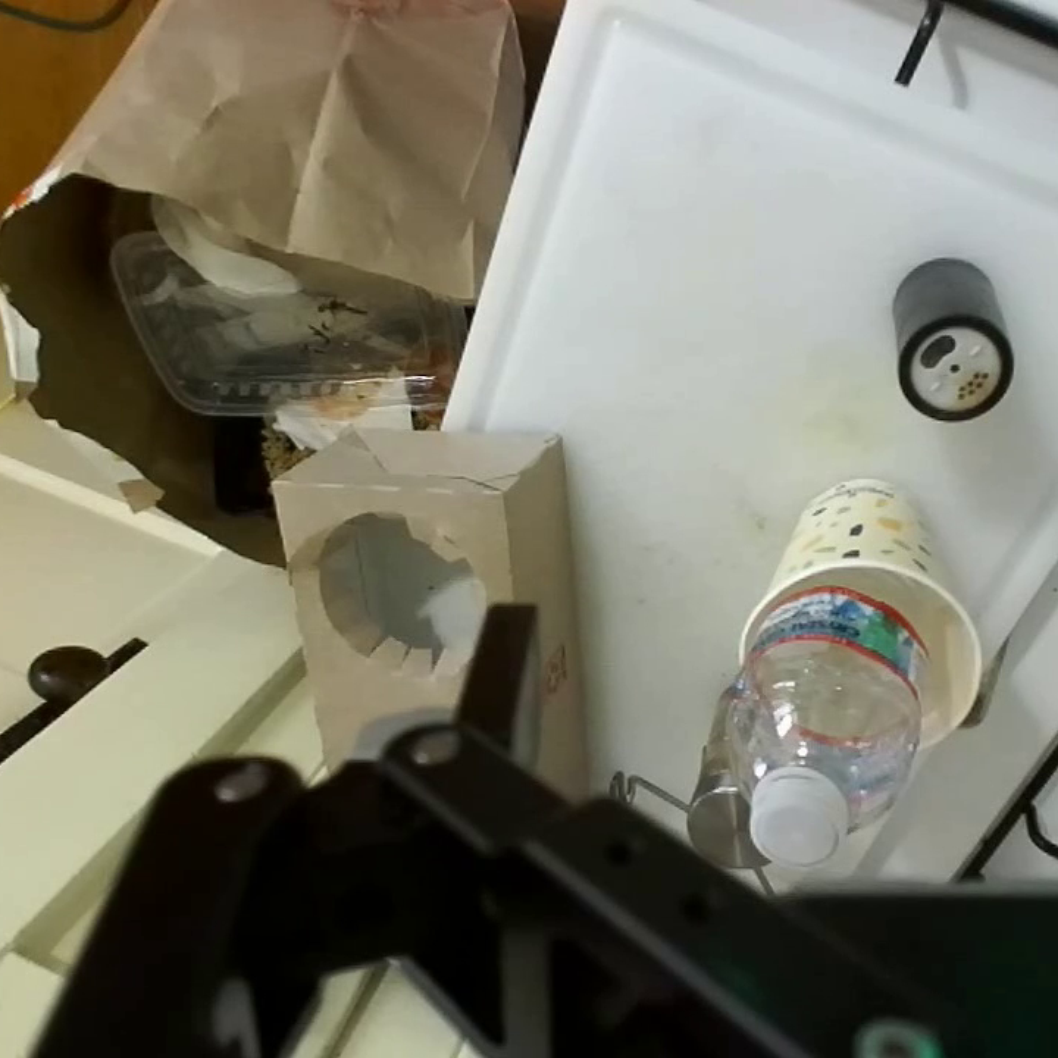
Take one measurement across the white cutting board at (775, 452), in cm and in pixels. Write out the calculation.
Real size ≈ 35.4 cm
Opposite edges: (641, 773), (921, 104)
Size in pixels = √((921 − 641)² + (773 − 104)²) = 725 px
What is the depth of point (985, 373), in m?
0.365
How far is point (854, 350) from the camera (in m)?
0.462
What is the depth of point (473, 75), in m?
0.791
